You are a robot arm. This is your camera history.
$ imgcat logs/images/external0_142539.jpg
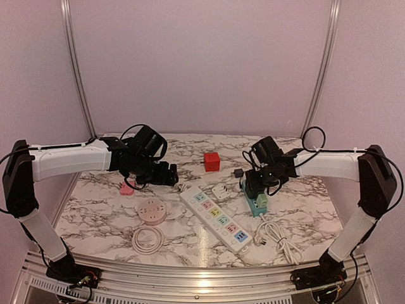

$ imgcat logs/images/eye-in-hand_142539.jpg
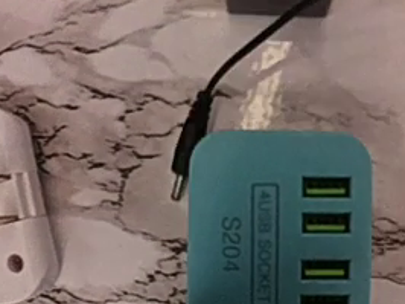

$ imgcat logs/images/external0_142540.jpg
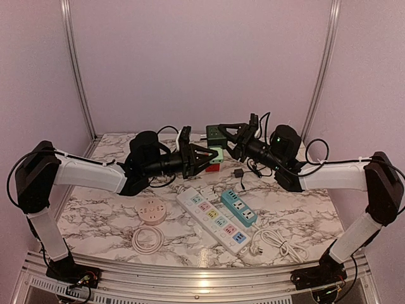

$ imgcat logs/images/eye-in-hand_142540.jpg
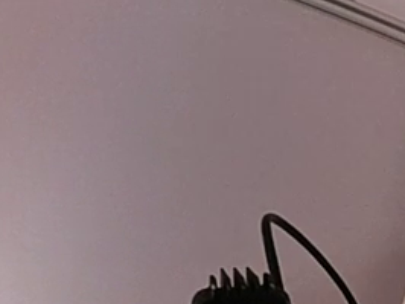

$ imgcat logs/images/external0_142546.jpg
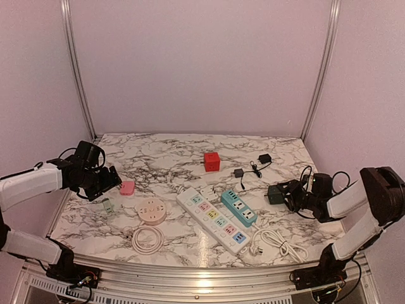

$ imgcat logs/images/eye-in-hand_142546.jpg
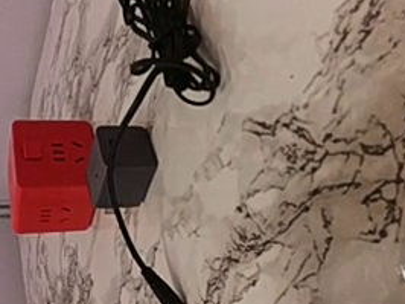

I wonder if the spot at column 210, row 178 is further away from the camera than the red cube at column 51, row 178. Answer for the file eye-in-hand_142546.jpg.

No.

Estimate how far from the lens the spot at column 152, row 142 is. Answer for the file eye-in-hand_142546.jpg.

265 mm.

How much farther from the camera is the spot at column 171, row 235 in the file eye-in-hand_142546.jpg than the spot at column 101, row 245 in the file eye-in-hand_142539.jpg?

75 mm.

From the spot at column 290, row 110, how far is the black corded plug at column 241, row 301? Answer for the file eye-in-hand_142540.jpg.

643 mm.

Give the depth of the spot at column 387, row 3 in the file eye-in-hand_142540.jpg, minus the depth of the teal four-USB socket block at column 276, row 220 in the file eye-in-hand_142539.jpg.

625 mm.

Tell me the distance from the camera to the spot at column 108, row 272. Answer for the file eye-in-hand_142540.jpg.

758 mm.

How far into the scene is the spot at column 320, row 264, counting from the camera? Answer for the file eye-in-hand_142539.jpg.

134 mm.

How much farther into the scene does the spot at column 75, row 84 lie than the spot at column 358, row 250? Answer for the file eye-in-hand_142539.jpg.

43 mm.

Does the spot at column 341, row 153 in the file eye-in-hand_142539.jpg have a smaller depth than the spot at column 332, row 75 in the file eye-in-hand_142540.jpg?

Yes.

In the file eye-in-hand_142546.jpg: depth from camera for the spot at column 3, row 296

947 mm.

